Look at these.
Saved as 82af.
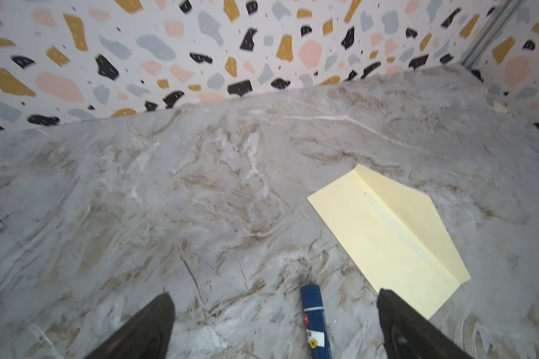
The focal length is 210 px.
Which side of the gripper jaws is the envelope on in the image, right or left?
Right.
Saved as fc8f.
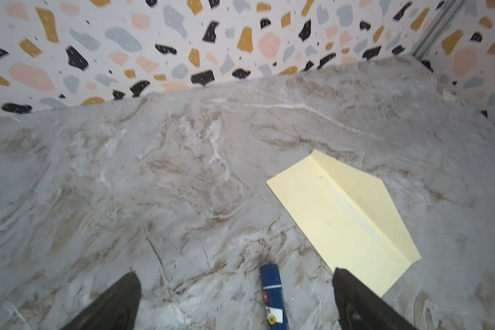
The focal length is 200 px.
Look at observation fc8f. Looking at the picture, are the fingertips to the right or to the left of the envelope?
Left.
